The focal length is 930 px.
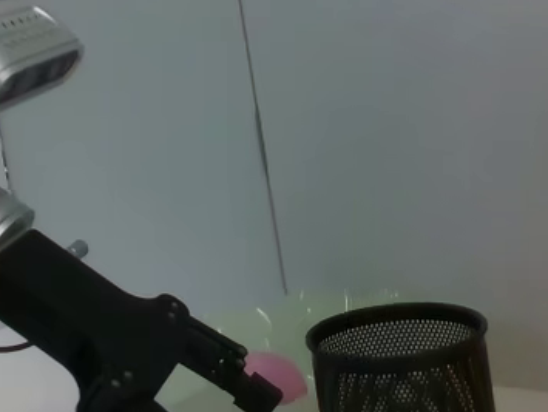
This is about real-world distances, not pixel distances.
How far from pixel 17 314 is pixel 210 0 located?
1.260ft

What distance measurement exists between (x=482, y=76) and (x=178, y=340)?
10.81 inches

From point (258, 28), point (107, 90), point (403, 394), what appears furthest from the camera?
point (107, 90)

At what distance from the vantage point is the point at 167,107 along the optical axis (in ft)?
2.639

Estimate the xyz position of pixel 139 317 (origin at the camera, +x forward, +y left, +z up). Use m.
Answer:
(0.437, 0.063, -0.052)

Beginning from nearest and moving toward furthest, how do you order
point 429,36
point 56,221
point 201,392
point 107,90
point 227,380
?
point 227,380 < point 201,392 < point 429,36 < point 107,90 < point 56,221

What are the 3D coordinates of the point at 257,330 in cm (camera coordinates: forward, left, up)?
(68.9, 1.3, -9.2)

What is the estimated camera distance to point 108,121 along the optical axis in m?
0.867

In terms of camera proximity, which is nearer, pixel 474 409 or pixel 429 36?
pixel 474 409

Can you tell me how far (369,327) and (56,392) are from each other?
1.221 feet

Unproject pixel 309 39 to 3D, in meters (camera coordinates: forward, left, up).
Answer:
(0.682, -0.026, 0.122)

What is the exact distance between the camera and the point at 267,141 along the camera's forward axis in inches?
28.81

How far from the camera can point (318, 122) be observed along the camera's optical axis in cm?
69.2

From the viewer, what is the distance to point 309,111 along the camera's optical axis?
2.285 ft

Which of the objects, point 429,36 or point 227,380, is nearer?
point 227,380

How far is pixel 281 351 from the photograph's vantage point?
682 mm

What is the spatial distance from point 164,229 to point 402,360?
1.540ft

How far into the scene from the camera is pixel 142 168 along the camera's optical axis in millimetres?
846

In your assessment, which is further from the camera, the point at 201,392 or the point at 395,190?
the point at 395,190

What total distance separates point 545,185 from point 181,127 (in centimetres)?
32.9

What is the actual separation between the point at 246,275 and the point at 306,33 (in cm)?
21.4

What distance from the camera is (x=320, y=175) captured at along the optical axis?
702mm

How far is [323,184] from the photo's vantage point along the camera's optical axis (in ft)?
2.305
